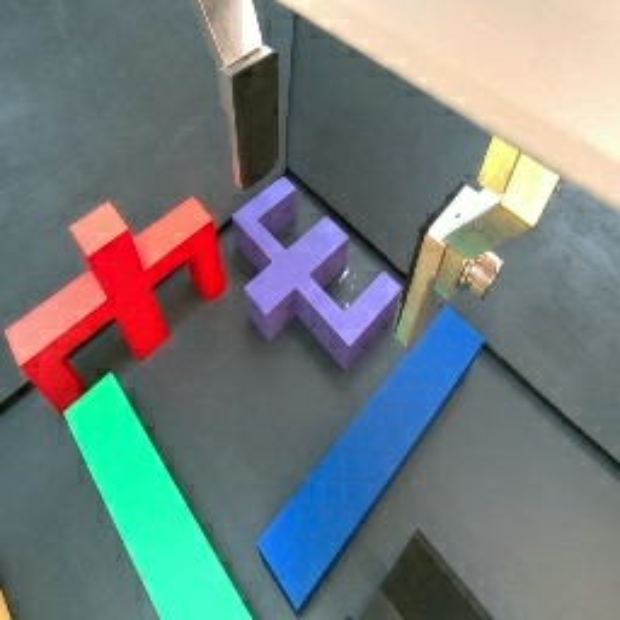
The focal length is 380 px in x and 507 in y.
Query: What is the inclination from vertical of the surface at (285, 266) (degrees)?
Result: 89 deg.
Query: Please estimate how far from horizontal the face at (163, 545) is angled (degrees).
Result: 1 deg.
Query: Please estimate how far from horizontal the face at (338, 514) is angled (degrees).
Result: 2 deg.
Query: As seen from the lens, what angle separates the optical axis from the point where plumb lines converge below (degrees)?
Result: 37 deg.
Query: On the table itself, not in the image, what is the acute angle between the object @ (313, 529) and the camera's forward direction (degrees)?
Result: 45 deg.
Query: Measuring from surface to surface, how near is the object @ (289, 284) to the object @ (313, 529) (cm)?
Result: 3.3 cm.
